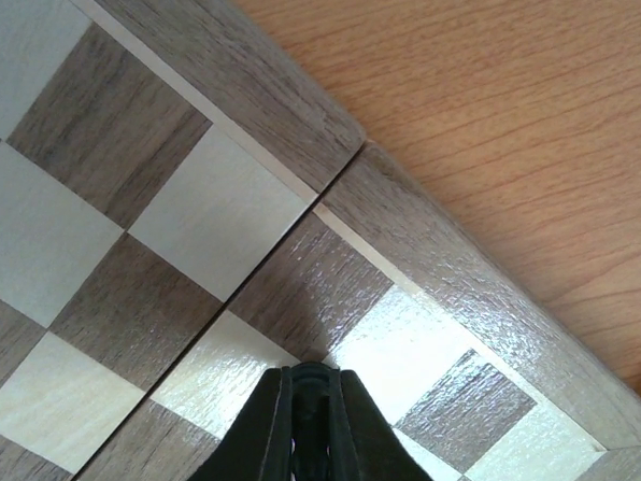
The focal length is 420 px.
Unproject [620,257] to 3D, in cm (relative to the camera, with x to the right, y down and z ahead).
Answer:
(10.1, 0.6, 14.3)

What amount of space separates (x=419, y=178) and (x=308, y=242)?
4.6 cm

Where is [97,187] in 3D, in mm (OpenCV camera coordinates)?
(-48, -11, 89)

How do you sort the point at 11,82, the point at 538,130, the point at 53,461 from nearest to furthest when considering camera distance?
the point at 11,82, the point at 53,461, the point at 538,130

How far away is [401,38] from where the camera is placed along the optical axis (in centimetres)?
11.4

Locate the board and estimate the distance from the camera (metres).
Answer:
(184, 198), 0.092 metres

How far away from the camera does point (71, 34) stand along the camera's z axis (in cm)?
8.1

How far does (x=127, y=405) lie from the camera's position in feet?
0.337

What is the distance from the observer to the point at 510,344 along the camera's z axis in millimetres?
115

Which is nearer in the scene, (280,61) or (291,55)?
(280,61)

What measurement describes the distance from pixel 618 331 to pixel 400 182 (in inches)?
4.42

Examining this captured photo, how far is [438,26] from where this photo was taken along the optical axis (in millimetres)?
115

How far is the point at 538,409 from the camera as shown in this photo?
4.82 inches

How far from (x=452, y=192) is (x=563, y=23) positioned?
55 millimetres

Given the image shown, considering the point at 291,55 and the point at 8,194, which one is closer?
the point at 8,194

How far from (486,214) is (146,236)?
0.099 m

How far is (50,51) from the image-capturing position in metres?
0.081

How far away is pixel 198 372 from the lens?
10.3 cm
